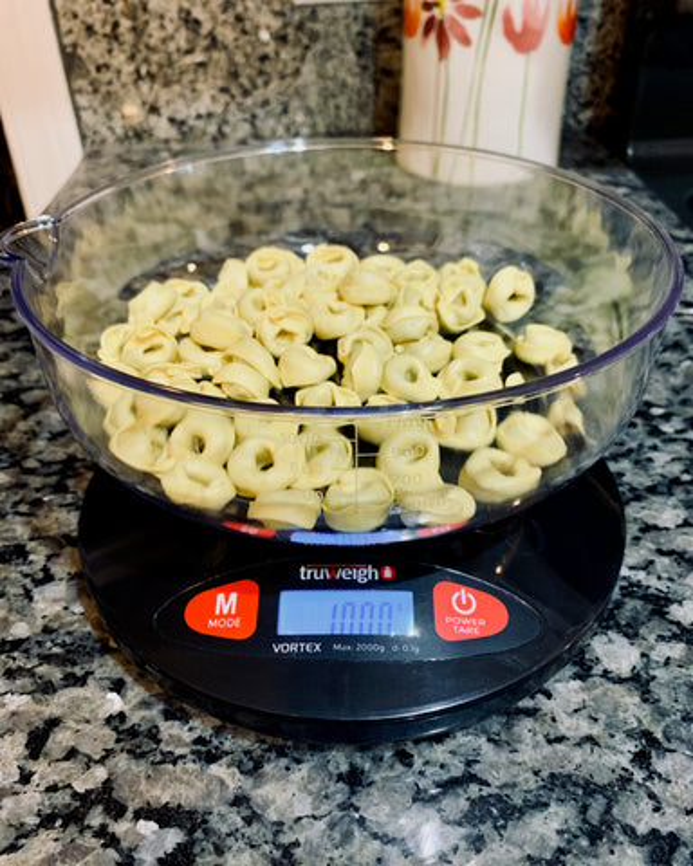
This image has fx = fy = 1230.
Prompt: So is the black kitchen scale at 351,614 further from the camera than 700 mm, would you say? Yes or no?
Response: No.

Prompt: How far from the red button at 466,612 is the lcd display at 345,612?
Response: I'd say 41 mm.

Prompt: How far from the camera would you say the pasta piece at 498,475 is?
Response: Somewhere near 429 mm.

